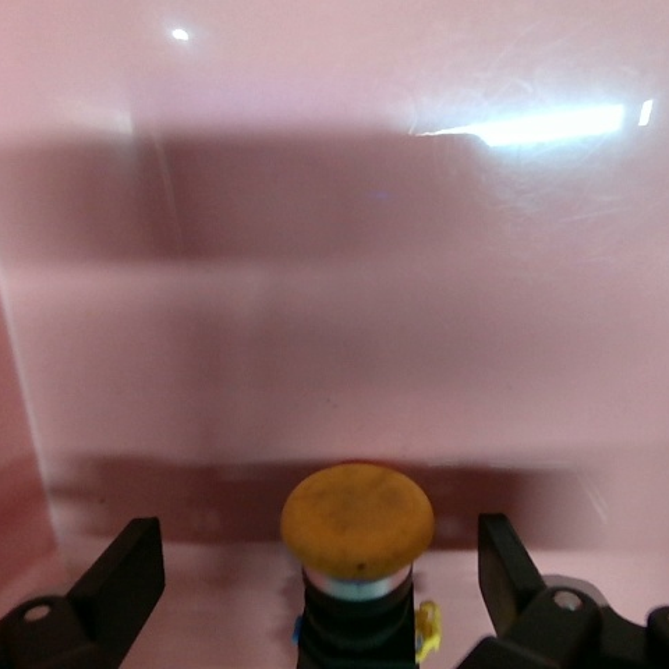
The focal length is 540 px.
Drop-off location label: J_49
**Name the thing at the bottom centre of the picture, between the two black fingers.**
It is a black post with a rounded cap on top, possibly a suction gripper.

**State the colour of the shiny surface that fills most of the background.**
The shiny surface is pink.

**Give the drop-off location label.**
J_49

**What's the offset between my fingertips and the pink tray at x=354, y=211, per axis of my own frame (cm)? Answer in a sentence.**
To touch the pink tray at x=354, y=211, the robot must shift its gripper 1.0 centimeters right, 9.4 centimeters up and 1.7 centimeters back.

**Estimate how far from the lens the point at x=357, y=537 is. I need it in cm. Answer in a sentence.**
In this image, the depth of the point at x=357, y=537 is roughly 13.4 centimeters.

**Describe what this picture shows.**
A gripper with two black fingers and a central post topped by a rounded orange-yellow cap faces a glossy pink surface with bright reflections.

